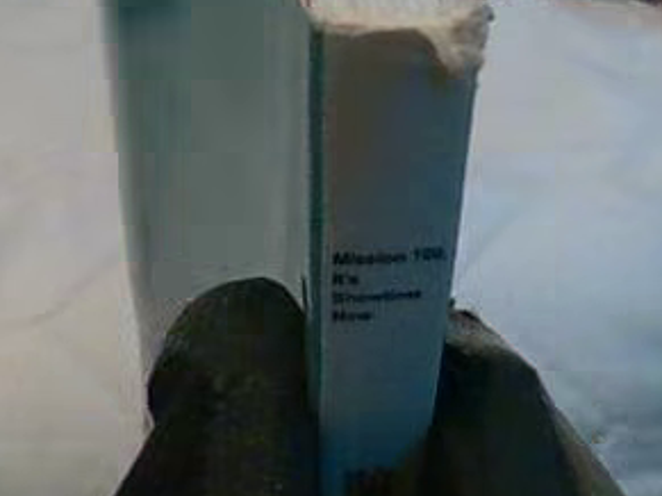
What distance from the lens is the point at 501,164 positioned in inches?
18.94

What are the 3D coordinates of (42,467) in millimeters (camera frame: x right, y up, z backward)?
(-125, -95, -389)

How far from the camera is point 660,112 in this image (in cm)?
49.9

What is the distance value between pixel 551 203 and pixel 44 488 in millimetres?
270

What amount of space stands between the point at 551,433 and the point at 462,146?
23 mm

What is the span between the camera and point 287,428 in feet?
0.22

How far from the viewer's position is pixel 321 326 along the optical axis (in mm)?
66

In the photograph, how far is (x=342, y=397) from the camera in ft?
0.23

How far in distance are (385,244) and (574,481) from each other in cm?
2.1

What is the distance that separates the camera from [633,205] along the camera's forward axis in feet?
1.48

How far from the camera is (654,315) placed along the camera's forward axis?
0.42 metres

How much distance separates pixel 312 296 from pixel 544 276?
0.38 metres

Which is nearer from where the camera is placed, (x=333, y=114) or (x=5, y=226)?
(x=333, y=114)

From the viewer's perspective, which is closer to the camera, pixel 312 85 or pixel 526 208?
pixel 312 85

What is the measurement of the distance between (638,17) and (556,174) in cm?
15.5

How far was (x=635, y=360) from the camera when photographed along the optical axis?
0.41m

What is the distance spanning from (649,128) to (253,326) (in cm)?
45.0

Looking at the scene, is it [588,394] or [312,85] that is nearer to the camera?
[312,85]

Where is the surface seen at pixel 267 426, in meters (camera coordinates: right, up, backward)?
(-0.005, -0.013, -0.067)

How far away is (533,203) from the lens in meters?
0.46

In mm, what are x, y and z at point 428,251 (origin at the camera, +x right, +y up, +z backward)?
(7, 0, -65)
